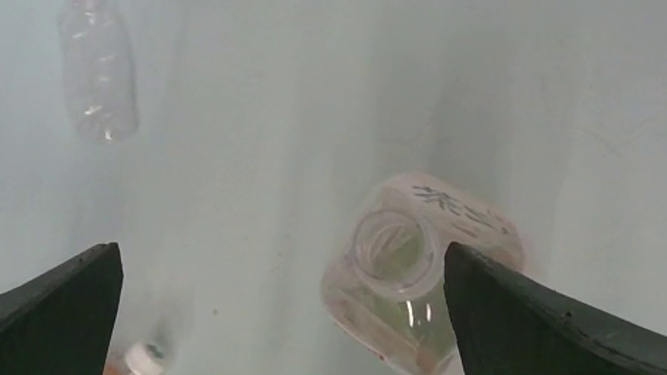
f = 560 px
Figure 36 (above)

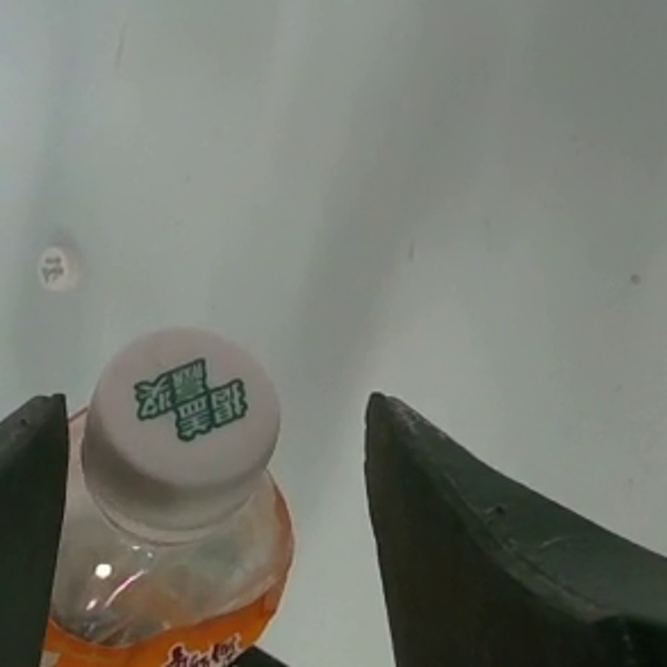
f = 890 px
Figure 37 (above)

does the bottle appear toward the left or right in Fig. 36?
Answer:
left
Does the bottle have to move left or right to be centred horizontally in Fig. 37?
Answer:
right
